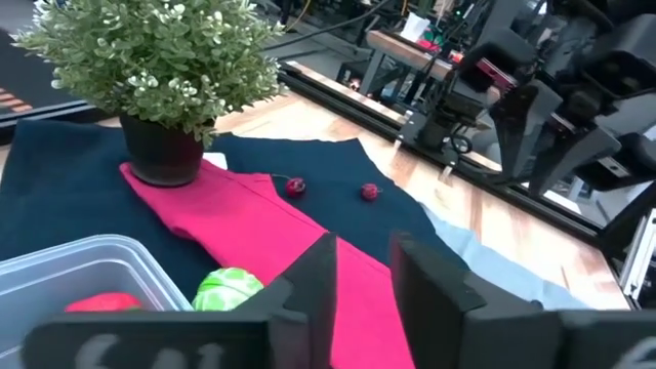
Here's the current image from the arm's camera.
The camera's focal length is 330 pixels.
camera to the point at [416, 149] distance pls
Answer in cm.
around 62.6 cm
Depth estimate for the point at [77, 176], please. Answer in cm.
around 31.0 cm
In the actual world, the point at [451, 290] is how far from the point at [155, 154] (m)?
around 0.310 m
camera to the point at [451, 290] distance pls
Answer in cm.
around 6.5 cm
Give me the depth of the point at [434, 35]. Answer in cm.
around 203.6 cm
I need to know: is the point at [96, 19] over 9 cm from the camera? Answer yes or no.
yes
